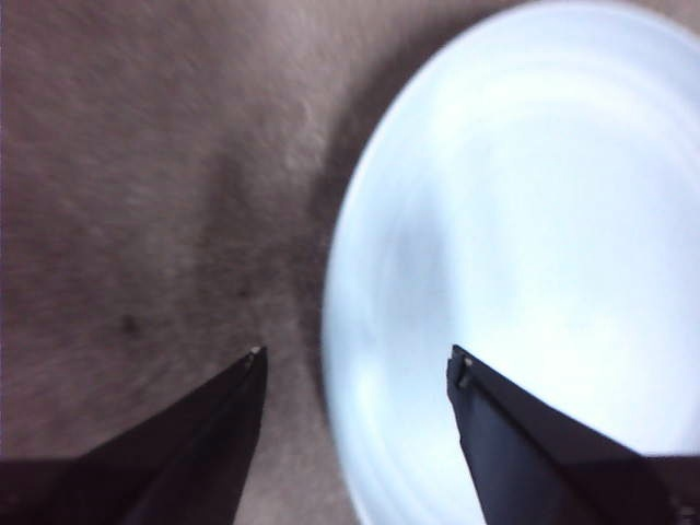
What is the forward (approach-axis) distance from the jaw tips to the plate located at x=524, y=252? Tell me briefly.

Close to 4.5 centimetres.

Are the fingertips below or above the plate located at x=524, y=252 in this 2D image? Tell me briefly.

The fingertips appear below the plate located at x=524, y=252 in the 2D image.

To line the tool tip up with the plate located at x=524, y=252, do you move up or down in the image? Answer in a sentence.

Shift up, then it points at the plate located at x=524, y=252.

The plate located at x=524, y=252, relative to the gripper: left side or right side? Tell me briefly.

Looks like right.

